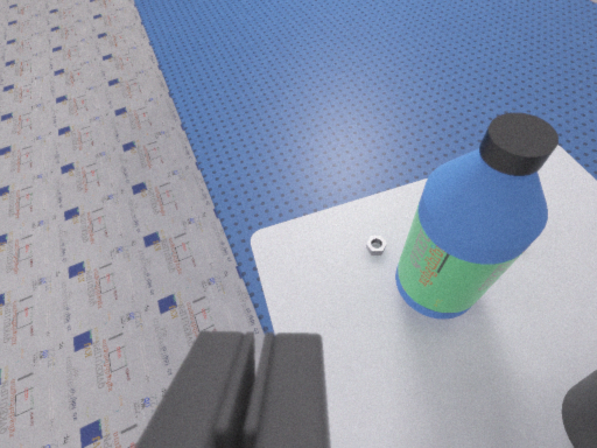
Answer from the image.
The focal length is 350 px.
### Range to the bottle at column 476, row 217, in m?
Looks like 0.184 m.

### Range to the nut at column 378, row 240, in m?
Looks like 0.325 m.

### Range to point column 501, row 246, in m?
Looks like 0.186 m.

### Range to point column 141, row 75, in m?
Looks like 1.786 m.

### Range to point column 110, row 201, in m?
Looks like 1.335 m.

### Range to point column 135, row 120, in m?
Looks like 1.588 m.

